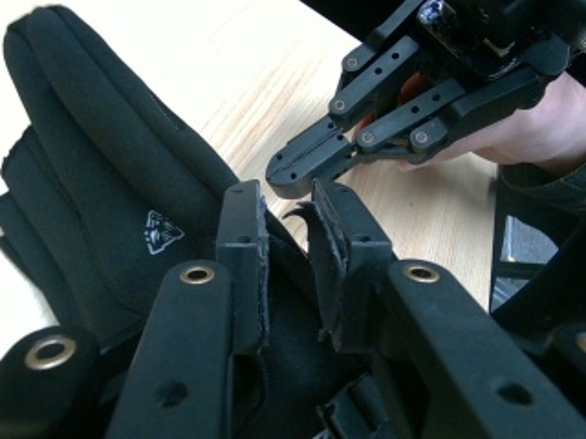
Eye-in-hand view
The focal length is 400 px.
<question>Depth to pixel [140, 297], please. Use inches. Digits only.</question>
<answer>5.2</answer>
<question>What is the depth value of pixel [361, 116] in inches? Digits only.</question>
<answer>7.9</answer>
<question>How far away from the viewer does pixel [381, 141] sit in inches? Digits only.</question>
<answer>7.1</answer>
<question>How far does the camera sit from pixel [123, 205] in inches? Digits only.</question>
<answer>5.6</answer>
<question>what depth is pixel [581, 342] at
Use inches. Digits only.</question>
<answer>2.5</answer>
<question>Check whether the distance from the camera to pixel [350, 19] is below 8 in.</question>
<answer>no</answer>
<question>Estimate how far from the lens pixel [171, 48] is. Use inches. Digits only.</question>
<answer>10.2</answer>
